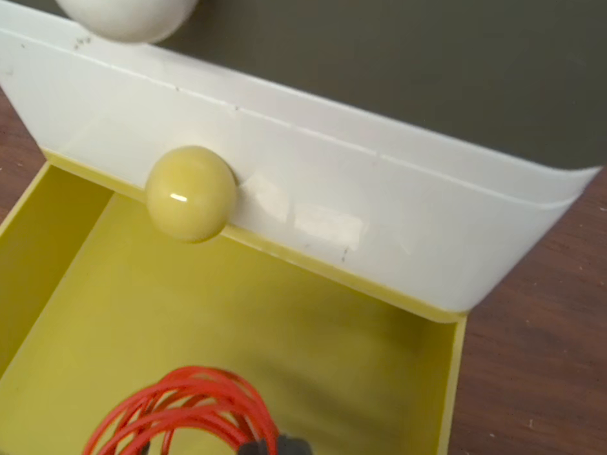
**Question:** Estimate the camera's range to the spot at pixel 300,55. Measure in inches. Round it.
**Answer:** 4 in

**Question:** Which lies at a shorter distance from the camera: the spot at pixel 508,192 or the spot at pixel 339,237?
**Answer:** The spot at pixel 508,192

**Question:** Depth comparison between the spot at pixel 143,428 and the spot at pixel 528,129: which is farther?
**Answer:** The spot at pixel 143,428

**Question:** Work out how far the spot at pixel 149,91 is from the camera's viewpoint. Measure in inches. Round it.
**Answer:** 5 in

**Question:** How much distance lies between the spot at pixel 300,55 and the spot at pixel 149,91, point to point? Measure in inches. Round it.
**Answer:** 2 in

